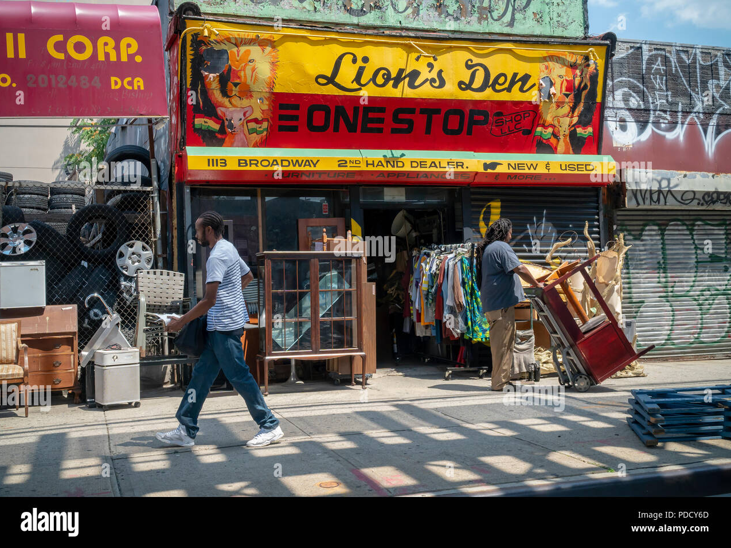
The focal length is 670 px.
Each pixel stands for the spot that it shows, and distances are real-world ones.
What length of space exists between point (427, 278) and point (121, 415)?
4654 mm

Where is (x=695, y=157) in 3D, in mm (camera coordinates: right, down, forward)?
(6191, -2177, 12594)

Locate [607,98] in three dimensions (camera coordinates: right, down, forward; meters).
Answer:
(4.35, -3.16, 12.08)

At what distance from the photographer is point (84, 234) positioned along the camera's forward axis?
10994 millimetres

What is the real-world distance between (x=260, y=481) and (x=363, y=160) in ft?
19.9

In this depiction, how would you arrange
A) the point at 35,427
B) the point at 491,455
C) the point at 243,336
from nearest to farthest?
the point at 491,455 < the point at 35,427 < the point at 243,336

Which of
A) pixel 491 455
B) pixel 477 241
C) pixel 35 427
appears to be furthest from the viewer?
pixel 477 241

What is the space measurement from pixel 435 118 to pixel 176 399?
577cm

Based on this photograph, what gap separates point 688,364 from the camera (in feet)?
36.7

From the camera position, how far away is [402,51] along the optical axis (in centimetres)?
1034

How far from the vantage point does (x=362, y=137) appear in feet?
34.1

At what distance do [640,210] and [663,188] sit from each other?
0.52 meters

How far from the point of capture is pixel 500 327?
842 cm

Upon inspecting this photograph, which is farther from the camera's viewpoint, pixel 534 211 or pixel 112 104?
pixel 534 211

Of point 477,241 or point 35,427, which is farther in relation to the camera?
point 477,241

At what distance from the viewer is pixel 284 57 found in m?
9.83

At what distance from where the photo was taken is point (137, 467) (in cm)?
519

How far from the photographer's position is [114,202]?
10.2 meters

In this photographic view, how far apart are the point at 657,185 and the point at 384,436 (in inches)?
303

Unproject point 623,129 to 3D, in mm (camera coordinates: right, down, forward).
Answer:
(4681, -2616, 12186)

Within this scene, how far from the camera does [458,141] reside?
10.9 m

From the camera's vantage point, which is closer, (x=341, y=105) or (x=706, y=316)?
(x=341, y=105)

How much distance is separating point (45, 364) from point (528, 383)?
20.2 feet
